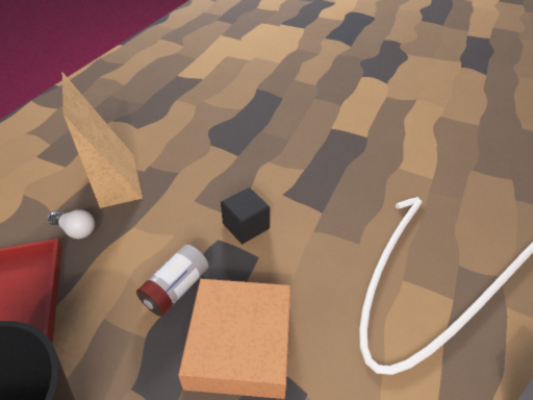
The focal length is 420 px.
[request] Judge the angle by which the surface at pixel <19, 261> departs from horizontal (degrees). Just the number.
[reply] 0
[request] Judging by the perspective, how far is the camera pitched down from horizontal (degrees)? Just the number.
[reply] 45
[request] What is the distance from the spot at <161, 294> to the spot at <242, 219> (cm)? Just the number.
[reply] 8.4
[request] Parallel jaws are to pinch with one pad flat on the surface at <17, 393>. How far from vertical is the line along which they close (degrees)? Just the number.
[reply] 82
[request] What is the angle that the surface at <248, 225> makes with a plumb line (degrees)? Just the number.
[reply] 1
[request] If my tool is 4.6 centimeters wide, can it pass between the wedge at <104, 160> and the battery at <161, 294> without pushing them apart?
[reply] yes
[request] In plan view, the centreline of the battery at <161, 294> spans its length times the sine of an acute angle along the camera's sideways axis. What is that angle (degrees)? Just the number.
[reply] 34
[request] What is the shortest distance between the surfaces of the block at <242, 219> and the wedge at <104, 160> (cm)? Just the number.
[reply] 8.3
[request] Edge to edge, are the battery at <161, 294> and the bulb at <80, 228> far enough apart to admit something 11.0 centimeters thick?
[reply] no
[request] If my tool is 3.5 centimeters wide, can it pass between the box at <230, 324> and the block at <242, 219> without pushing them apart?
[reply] yes
